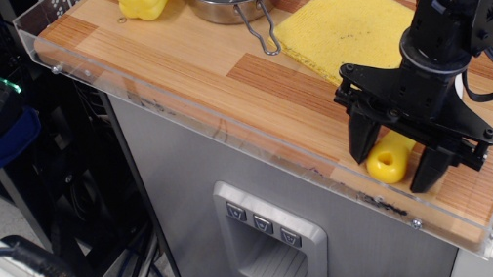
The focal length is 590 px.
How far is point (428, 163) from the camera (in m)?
0.366
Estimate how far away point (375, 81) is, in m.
0.367
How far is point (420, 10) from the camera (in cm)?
31.3
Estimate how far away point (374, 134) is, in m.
0.406
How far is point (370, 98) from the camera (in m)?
0.371
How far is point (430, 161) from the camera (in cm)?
36.4
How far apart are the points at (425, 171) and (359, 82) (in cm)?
7.0
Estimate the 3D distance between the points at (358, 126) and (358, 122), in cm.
0.3
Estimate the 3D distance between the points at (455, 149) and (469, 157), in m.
0.012
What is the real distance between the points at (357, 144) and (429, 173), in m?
0.049
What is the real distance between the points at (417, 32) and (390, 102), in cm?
5.5
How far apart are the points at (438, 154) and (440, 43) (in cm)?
8.2
